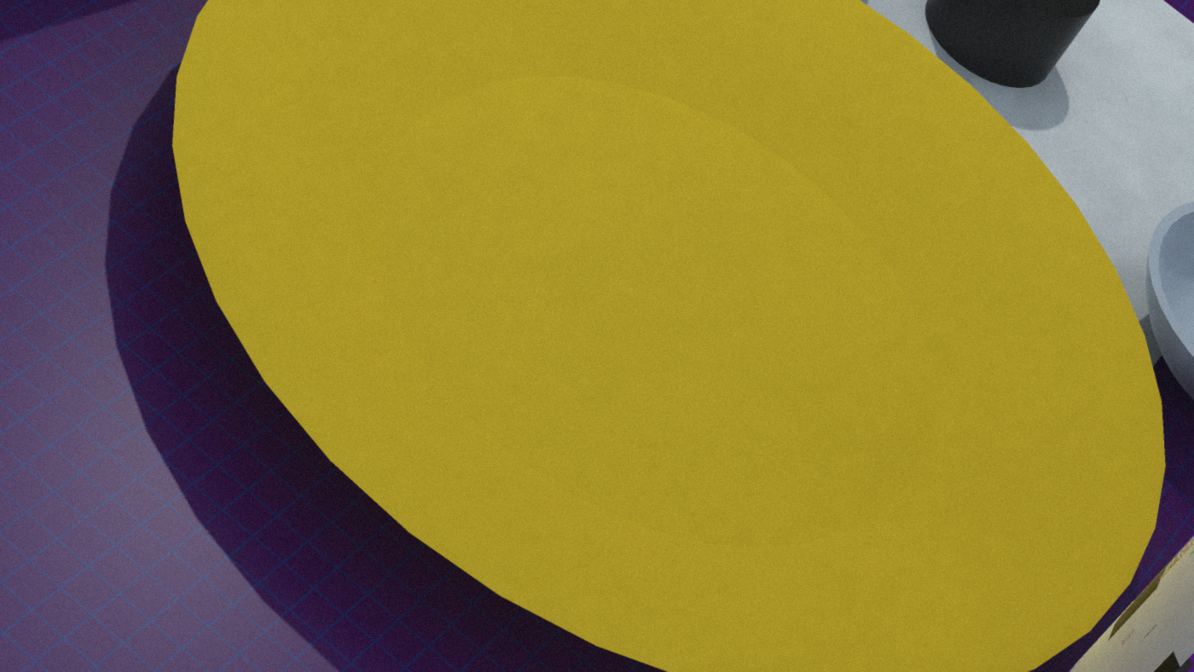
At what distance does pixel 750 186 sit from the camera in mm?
723

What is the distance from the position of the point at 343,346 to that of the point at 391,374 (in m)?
0.013

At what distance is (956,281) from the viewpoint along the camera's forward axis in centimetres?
72.5

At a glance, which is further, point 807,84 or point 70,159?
point 807,84

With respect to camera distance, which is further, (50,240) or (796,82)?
(796,82)

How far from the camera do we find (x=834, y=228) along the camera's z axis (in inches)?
28.60

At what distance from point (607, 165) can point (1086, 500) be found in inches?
5.70

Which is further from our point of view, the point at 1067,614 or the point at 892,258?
the point at 892,258

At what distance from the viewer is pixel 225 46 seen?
65.1cm

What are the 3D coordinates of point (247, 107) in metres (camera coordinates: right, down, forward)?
(-0.080, -0.053, 0.646)

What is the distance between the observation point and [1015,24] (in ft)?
2.595

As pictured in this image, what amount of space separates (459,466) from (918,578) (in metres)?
0.113

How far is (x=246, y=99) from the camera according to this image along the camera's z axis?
647mm

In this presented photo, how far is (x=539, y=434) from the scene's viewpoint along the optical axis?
0.634m

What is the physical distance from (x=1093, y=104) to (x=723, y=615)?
0.902 feet

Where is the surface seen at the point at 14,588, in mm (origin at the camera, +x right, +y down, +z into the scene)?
(-115, 50, 554)

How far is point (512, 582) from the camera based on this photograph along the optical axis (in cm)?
57.8
